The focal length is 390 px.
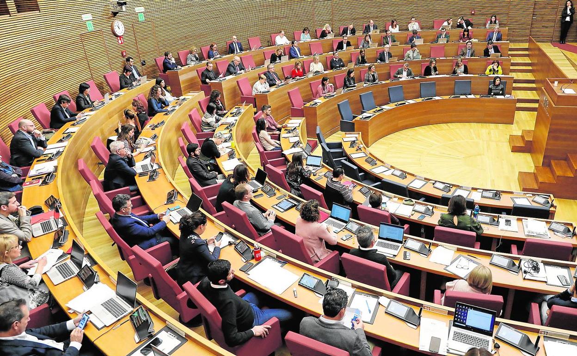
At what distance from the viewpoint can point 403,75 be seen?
1127cm

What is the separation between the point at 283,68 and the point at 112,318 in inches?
367

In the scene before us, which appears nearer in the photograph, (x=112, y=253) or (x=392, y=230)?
(x=392, y=230)

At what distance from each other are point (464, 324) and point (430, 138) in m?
7.58

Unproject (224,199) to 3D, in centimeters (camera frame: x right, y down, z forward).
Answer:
(-85, 29, 523)

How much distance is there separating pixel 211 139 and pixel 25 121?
283 cm

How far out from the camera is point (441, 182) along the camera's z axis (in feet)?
20.3

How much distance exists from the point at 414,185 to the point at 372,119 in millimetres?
3519

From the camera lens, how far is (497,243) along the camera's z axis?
4.90 meters

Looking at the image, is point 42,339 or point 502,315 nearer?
point 42,339

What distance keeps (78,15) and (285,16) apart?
342 inches

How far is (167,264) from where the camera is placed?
13.7 feet

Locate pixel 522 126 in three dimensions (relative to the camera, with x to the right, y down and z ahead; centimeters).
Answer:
(613, -134, 1030)

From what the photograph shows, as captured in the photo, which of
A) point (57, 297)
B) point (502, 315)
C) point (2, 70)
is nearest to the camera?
point (57, 297)

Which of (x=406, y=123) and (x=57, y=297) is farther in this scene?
(x=406, y=123)

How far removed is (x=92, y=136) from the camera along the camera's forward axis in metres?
7.35

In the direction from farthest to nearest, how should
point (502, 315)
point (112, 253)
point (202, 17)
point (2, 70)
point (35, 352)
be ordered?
point (202, 17)
point (2, 70)
point (112, 253)
point (502, 315)
point (35, 352)

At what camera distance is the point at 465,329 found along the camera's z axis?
3023mm

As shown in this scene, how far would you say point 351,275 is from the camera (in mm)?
3854

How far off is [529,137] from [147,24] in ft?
34.5

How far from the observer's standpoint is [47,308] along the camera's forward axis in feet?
10.8

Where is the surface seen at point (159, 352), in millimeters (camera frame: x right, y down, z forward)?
(-935, 1271, 2857)

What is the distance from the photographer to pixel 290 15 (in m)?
15.9
